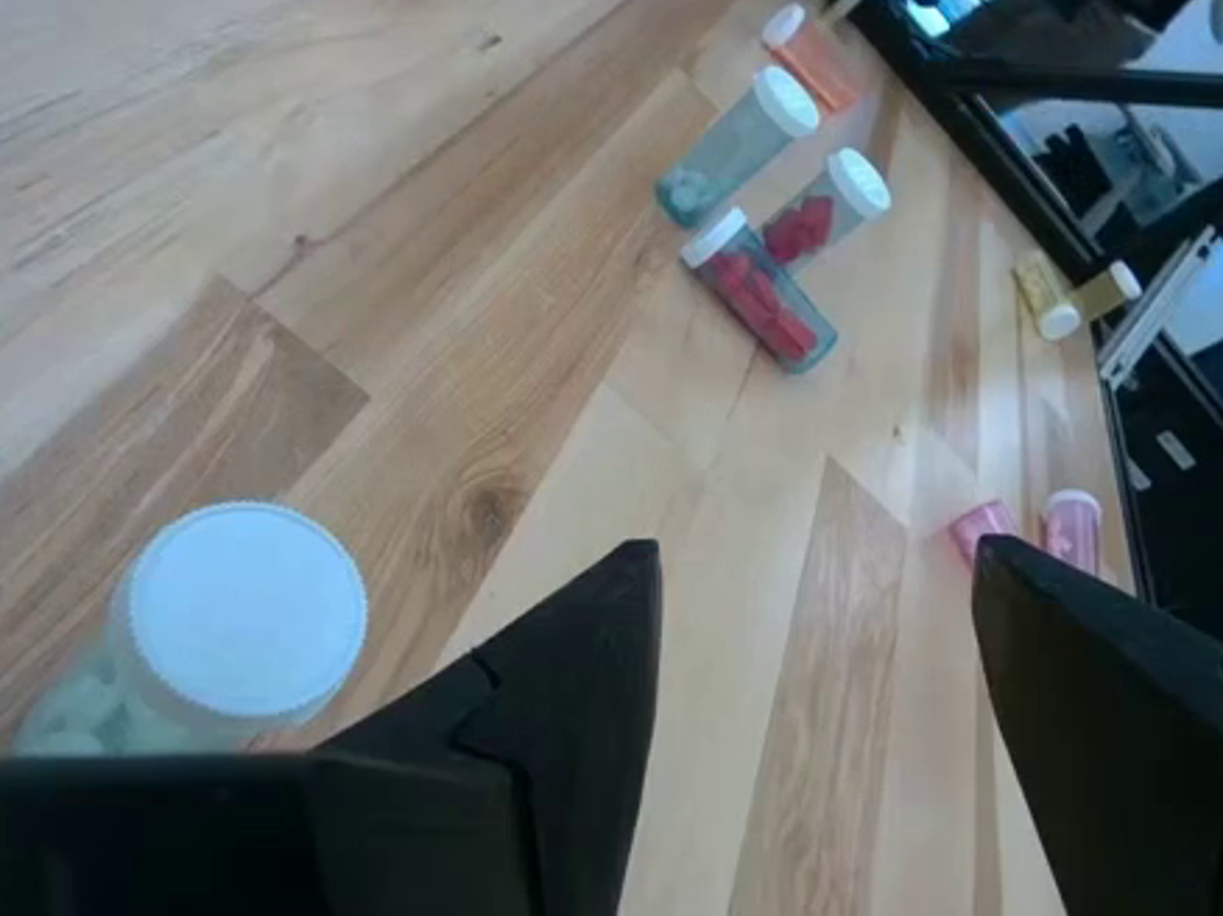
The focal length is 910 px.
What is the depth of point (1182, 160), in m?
0.710
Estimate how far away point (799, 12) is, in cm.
55.3
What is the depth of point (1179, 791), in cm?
6.5
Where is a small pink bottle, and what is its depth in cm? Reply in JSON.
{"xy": [1070, 509], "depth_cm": 43.4}
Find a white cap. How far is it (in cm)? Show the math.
Pixel: (786, 101)
Endpoints: (758, 74), (813, 129)
Apparent size = √((813 − 758)² + (129 − 74)²) = 78 px
Real size ≈ 2.6 cm
Distance from the camera = focal length × real size / apparent size = 910 × 2.6 / 78 = 30.3 cm
